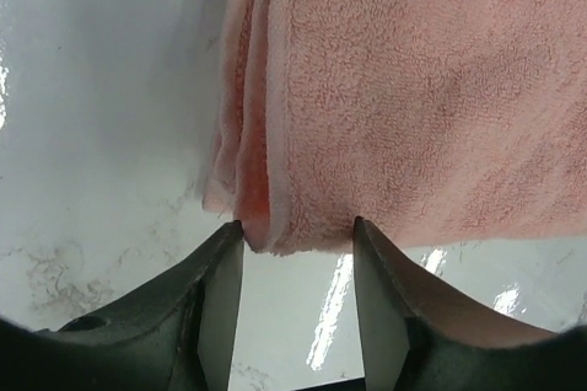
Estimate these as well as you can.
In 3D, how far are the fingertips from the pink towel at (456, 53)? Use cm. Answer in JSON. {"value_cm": 8.2}
